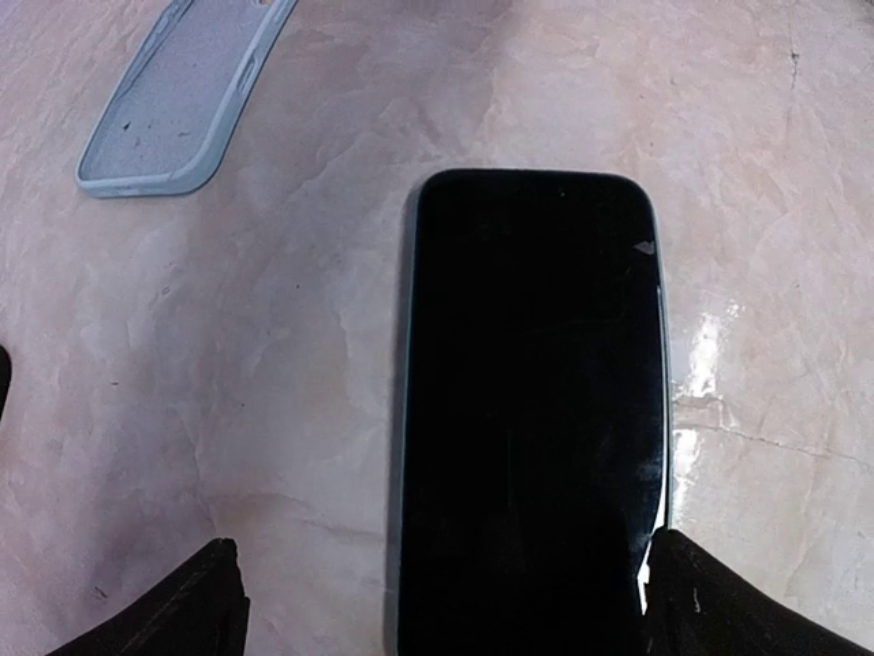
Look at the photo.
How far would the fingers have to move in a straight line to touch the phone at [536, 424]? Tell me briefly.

The straight-line distance between the gripper tips and the phone at [536, 424] is 43 mm.

